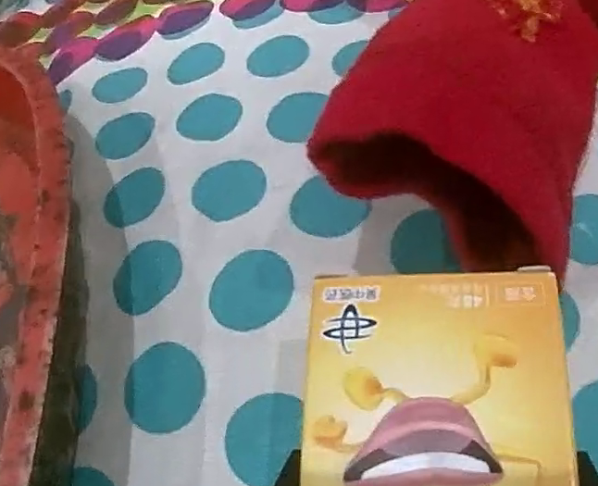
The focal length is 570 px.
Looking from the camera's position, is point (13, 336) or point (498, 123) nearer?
point (498, 123)

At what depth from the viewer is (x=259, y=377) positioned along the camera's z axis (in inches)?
5.57

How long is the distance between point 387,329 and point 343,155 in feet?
0.124

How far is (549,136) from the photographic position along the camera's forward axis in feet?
0.398

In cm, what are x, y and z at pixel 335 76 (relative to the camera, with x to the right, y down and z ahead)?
(1.1, -6.0, 19.9)

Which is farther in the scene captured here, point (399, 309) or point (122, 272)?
point (122, 272)

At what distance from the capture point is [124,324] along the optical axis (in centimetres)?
16.1

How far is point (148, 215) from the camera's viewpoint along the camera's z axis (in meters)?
0.181

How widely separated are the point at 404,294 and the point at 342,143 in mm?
34

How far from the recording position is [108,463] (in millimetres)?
138

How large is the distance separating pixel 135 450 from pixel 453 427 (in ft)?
0.285

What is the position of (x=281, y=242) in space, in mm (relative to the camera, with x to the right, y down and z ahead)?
(-5, 0, 163)

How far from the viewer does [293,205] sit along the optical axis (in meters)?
0.170

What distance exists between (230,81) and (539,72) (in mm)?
119

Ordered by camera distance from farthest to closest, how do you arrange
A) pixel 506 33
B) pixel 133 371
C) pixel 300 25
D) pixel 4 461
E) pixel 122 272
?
pixel 300 25 → pixel 122 272 → pixel 133 371 → pixel 506 33 → pixel 4 461

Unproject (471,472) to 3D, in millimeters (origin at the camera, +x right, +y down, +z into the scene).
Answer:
(28, 39, 88)

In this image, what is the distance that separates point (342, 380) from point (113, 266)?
99mm

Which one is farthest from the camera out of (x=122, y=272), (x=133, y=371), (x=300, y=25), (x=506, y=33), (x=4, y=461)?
(x=300, y=25)

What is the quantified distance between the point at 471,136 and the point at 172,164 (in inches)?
4.49

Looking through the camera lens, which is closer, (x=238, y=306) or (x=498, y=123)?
(x=498, y=123)

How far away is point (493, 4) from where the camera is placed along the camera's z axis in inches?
5.26

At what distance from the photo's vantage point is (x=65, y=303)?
0.417ft

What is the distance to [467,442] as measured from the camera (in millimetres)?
91
